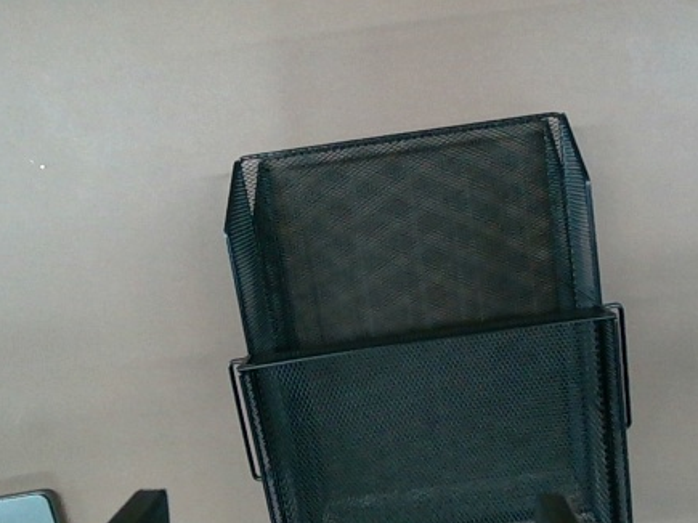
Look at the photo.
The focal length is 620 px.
> Work out how far point [374, 236] is from point [315, 344].
A. 0.110 m B. 0.201 m
A
> Can you tell how far point [8, 267] is from the camera?
A. 0.114 m B. 0.195 m C. 0.334 m D. 0.571 m
D
> Please give distance of point [8, 267] from point [241, 45].
A. 0.502 m B. 0.284 m
B
> How far into the scene is point [156, 292], counting from the camera?
A. 1.155 m B. 0.564 m
B
> Please compute the straight-line distance between point [443, 304] and point [398, 246].
A. 0.016 m B. 0.008 m C. 0.032 m D. 0.064 m
D
> What is the depth value of point [443, 304]?
A. 1.120 m B. 2.320 m C. 0.541 m
C
